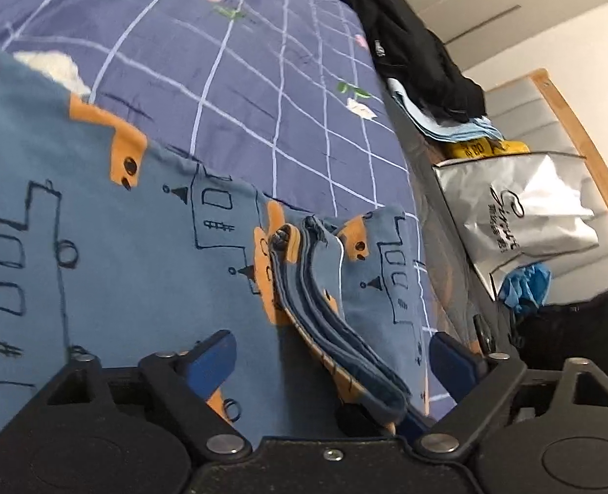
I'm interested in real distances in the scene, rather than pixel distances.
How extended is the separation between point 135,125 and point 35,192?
2.73 inches

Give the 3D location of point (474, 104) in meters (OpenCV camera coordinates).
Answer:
(0.469, -0.402, 0.885)

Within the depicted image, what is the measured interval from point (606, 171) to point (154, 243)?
1592 millimetres

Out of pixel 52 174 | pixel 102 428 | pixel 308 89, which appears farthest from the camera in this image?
pixel 308 89

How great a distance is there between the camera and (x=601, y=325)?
0.656m

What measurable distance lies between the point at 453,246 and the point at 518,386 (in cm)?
63.3

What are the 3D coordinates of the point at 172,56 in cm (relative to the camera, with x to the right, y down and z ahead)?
(-8.5, -11.9, 19.7)

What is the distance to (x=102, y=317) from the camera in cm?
11.6

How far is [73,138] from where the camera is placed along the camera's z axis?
130mm

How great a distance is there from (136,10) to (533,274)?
1.196 meters

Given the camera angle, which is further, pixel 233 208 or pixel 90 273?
pixel 233 208

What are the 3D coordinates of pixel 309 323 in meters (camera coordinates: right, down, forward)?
(0.002, 0.036, 0.172)

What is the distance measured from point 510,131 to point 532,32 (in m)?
0.930

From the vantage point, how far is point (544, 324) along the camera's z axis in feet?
2.633

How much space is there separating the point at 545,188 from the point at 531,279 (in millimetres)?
489

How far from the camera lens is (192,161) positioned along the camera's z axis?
17.8 cm

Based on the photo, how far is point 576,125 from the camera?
1201 mm

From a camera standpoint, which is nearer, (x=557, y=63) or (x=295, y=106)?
(x=295, y=106)

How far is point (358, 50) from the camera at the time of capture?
0.505m

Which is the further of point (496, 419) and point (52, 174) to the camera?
point (52, 174)

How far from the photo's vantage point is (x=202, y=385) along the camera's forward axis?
107 millimetres

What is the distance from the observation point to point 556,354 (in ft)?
2.399

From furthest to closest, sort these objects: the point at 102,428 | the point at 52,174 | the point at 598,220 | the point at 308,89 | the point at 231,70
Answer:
the point at 598,220
the point at 308,89
the point at 231,70
the point at 52,174
the point at 102,428
